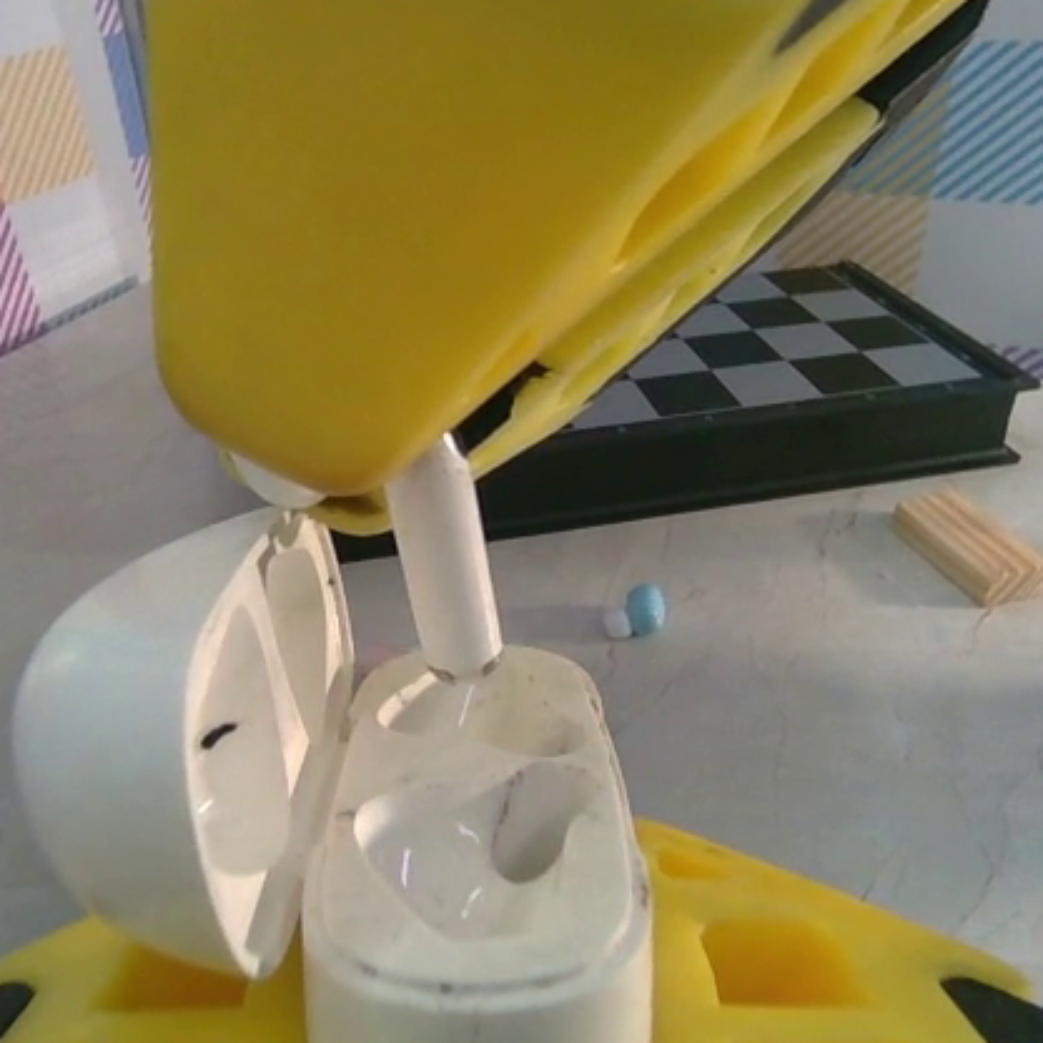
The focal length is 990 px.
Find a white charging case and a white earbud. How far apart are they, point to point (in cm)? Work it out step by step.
White charging case: pixel (470, 918), depth: about 5.6 cm
White earbud: pixel (447, 560), depth: about 6.5 cm
Offset in the image plane: about 2.0 cm
Depth offset = 6.5 - 5.6 = 0.9 cm
Straight-line distance = sqrt(offset in the image plane^2 + depth offset^2) = sqrt(2.0^2 + 0.9^2) = 2.2 cm
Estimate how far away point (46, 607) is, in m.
0.413
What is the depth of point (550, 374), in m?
0.074
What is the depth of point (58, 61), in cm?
68.3
